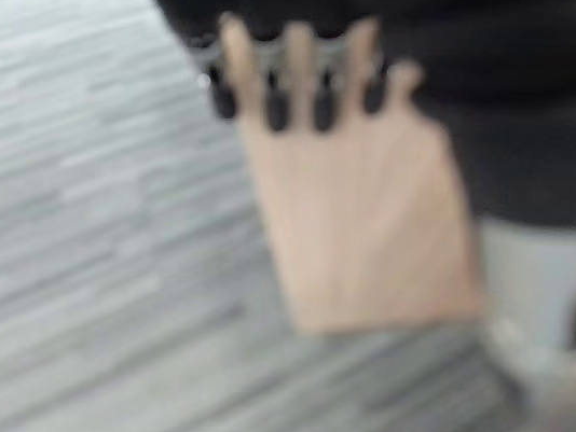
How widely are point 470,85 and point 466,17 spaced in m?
0.02

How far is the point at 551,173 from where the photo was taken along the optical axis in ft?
0.36

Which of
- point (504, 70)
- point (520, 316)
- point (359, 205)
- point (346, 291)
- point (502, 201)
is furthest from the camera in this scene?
point (346, 291)

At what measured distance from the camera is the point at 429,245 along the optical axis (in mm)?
265

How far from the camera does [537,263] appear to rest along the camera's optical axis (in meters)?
0.14

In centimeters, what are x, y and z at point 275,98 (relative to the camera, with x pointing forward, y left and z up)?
(15.8, 0.6, 5.5)

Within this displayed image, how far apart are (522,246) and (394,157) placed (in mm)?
79

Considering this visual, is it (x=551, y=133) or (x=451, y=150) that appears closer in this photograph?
(x=551, y=133)

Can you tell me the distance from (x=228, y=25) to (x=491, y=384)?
0.46m

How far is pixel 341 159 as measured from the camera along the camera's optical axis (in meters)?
0.19

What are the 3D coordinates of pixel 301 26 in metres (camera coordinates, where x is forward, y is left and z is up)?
(0.134, -0.006, 0.075)

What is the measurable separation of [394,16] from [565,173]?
7.7 centimetres

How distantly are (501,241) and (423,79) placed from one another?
0.08 meters

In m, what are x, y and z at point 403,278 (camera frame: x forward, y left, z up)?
(0.311, -0.110, -0.059)

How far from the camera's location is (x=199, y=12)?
0.12 metres

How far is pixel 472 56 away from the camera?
0.10 metres

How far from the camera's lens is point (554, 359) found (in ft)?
0.58

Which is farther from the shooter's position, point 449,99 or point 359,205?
point 359,205

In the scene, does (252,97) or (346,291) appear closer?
(252,97)

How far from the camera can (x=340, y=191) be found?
0.693 feet

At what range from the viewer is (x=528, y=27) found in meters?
0.08

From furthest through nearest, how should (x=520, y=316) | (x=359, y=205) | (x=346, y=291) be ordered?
1. (x=346, y=291)
2. (x=359, y=205)
3. (x=520, y=316)

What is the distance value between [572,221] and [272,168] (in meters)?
0.14
